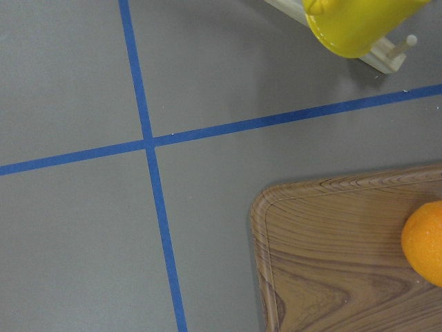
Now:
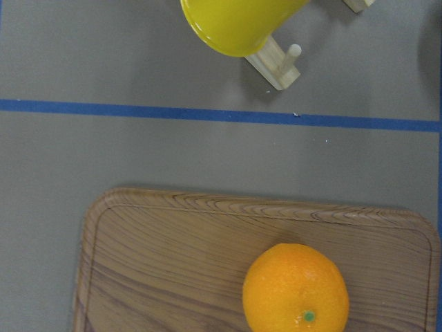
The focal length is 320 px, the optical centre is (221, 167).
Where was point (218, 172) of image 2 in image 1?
[349, 155]
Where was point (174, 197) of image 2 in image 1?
[321, 184]
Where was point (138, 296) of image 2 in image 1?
[311, 269]
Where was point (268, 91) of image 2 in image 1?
[376, 77]
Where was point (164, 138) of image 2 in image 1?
[297, 138]
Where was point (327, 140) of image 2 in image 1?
[438, 107]
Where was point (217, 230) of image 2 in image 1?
[364, 203]
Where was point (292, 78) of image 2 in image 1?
[400, 61]
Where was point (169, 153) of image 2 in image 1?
[304, 149]
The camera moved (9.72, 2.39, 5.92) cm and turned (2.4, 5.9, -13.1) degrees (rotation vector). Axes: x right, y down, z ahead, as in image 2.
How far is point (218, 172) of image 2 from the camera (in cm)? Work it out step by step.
Match in image 1: (349, 155)
Lens distortion: small
Corrected for the turn = (349, 155) rotated by (-2.4, -5.9, 13.1) degrees = (310, 193)
Shift in x = 310 − 218 = 92 px
Pixels from centre = 310 − 221 = 89 px
Depth = (focal length × move right − pixels from centre × move ahead) / shift = (320 × 9.72 − 89 × 5.92) / 92 = (3110.4 − 526.88) / 92 = 2583.52 / 92 = 28.1 cm
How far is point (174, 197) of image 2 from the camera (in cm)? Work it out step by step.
Match in image 1: (321, 184)
Lens distortion: small
Corrected for the turn = (321, 184) rotated by (-2.4, -5.9, 13.1) degrees = (279, 215)
Shift in x = 279 − 174 = 105 px
Pixels from centre = 279 − 221 = 58 px
Depth = (focal length × move right − pixels from centre × move ahead) / shift = (320 × 9.72 − 58 × 5.92) / 105 = (3110.4 − 343.36) / 105 = 2767.04 / 105 = 26.4 cm
